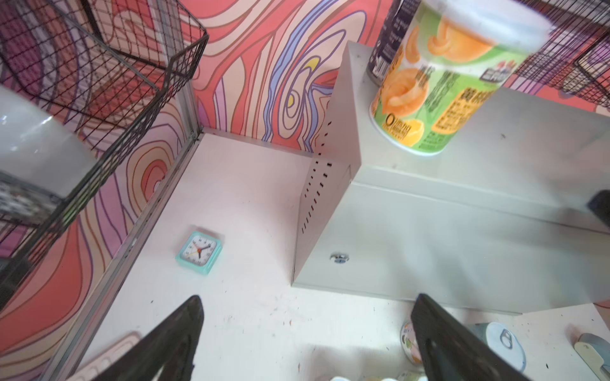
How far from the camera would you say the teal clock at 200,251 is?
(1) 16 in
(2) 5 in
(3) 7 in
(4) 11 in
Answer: 1
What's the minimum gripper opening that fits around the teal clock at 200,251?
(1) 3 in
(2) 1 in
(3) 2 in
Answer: 1
